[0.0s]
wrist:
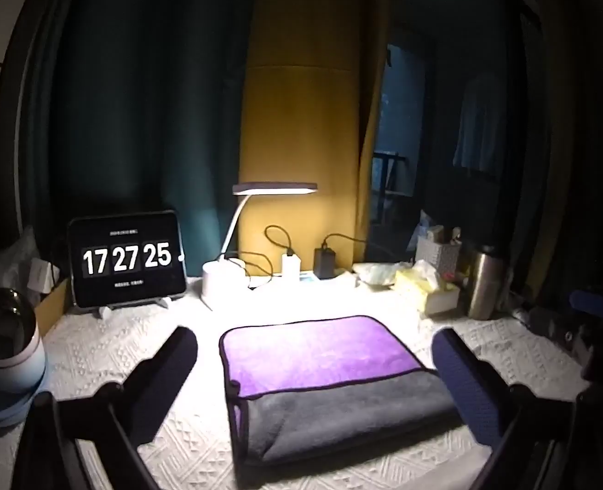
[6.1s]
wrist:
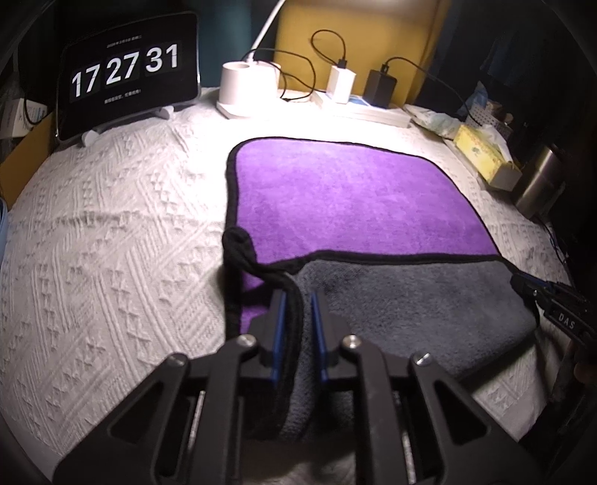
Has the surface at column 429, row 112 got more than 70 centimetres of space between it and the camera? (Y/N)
N
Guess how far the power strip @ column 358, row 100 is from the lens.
Roughly 34.9 centimetres
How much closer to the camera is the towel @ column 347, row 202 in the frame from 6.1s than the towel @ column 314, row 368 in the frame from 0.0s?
19.2 centimetres
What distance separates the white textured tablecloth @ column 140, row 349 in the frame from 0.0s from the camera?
Roughly 37.5 centimetres
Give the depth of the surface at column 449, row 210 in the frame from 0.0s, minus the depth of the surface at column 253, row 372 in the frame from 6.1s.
193.6 centimetres
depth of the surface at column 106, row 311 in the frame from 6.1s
Roughly 10.6 centimetres
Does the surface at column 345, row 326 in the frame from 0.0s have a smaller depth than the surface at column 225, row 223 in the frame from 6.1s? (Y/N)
N
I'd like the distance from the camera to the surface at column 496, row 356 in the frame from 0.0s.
Roughly 39.2 centimetres
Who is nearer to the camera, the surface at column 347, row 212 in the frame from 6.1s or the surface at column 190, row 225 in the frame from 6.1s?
The surface at column 190, row 225 in the frame from 6.1s
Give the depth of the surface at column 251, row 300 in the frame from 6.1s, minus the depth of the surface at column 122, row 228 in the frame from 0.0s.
-36.4 centimetres
